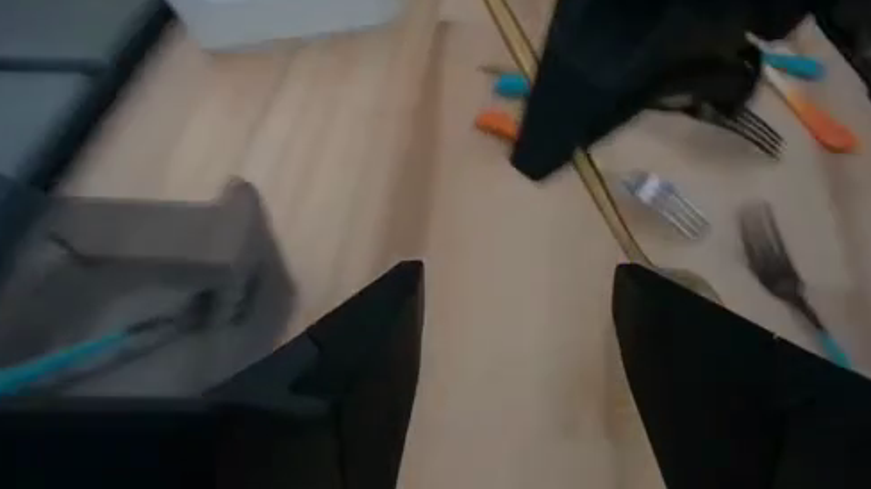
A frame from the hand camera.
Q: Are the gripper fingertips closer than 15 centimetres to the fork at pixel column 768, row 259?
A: No
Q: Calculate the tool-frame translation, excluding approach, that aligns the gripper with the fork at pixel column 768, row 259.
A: 15.4 centimetres to the right, then 9.0 centimetres down
